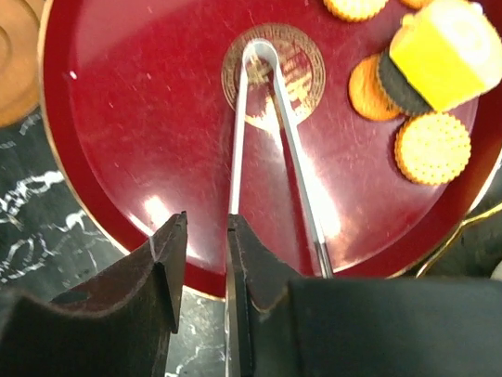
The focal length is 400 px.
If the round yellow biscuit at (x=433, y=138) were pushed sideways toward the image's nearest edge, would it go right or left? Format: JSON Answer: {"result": "right"}
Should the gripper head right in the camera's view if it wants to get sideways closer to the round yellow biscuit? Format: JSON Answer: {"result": "yes"}
